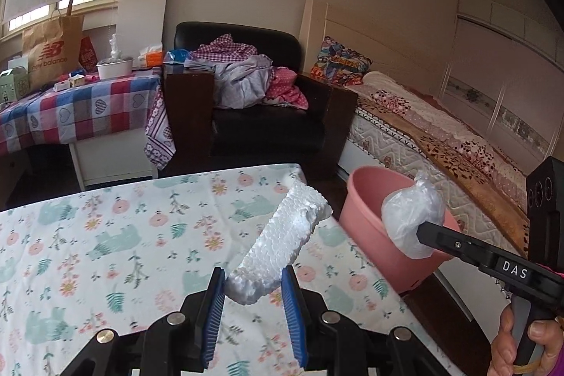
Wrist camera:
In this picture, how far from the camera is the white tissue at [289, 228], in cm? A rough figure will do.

15 cm

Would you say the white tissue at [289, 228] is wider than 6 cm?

no

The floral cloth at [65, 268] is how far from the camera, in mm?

197 mm

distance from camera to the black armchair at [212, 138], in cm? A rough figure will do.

91 cm

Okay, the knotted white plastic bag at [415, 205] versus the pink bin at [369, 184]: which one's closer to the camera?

the knotted white plastic bag

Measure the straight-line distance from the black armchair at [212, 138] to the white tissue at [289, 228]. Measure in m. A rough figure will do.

0.84 m

